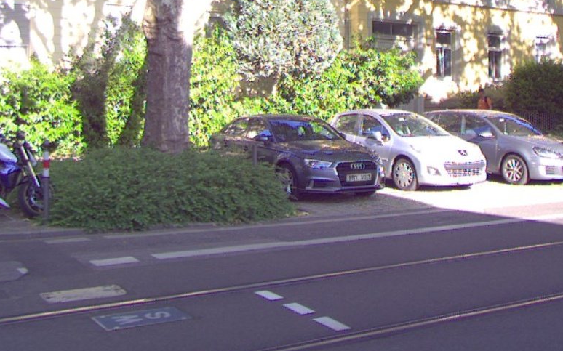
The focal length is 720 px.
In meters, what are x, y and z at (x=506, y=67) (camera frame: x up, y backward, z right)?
(4.61, -32.06, 9.89)

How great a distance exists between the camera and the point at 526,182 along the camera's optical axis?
14.6 m

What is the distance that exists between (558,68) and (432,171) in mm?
17157

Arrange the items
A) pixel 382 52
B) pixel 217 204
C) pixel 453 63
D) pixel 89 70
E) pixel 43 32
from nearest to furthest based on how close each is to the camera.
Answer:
1. pixel 217 204
2. pixel 89 70
3. pixel 43 32
4. pixel 382 52
5. pixel 453 63

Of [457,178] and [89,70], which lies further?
[89,70]

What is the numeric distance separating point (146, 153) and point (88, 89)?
26.2ft

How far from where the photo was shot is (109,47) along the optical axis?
60.1 feet

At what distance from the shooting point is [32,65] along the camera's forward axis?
16.6 metres

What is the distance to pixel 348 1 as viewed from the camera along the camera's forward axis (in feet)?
86.0

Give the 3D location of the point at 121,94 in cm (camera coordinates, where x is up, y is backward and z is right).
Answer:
(198, -1800, -412)

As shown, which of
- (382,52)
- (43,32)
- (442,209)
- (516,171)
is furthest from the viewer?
(382,52)

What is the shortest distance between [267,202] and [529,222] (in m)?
3.52

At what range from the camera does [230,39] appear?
20.4 metres

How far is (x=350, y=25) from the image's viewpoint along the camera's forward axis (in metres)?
26.2

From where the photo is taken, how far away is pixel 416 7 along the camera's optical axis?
27.8m

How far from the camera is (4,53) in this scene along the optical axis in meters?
19.0

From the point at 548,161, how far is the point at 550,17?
21098mm

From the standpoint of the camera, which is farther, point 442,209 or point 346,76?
point 346,76

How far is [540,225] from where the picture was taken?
9.10 meters

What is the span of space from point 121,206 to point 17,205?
4.76 ft

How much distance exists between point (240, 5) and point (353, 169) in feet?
32.7

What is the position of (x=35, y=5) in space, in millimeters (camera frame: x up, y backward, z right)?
(4762, -20162, -7239)

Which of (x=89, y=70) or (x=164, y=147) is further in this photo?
(x=89, y=70)
